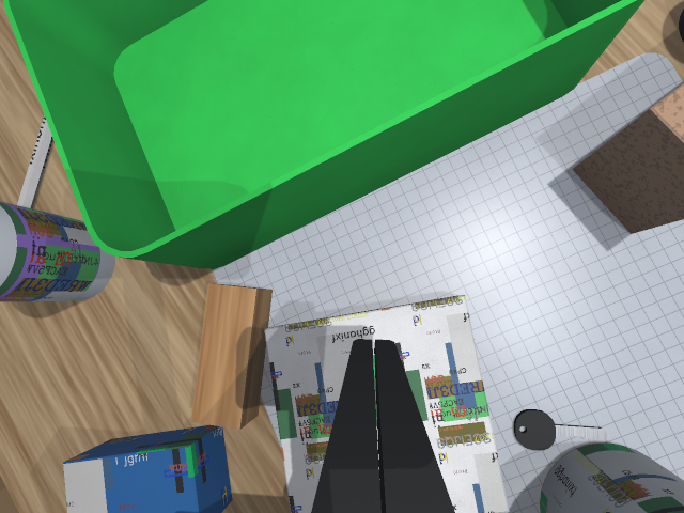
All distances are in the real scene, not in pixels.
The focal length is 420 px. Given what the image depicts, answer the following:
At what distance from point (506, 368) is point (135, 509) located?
0.23 m

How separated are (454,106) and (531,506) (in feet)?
0.74

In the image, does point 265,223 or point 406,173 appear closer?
point 265,223

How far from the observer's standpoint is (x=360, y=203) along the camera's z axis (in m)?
0.28

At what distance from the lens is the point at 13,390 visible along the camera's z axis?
0.993 feet

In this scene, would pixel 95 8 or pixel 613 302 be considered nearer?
pixel 613 302

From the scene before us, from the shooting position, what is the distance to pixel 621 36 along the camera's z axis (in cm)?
26.1

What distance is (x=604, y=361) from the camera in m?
0.24

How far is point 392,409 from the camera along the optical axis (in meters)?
0.12

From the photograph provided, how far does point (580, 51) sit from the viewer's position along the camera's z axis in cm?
20.5

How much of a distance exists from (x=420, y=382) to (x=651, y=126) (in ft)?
0.53

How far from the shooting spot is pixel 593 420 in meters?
0.24

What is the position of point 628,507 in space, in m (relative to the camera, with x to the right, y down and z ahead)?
(0.119, 0.104, 0.176)

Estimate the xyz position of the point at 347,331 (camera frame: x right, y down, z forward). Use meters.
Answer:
(0.003, 0.043, 0.240)

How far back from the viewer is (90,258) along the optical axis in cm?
27.6

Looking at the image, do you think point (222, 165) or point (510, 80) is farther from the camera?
point (222, 165)

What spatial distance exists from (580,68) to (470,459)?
8.54 inches
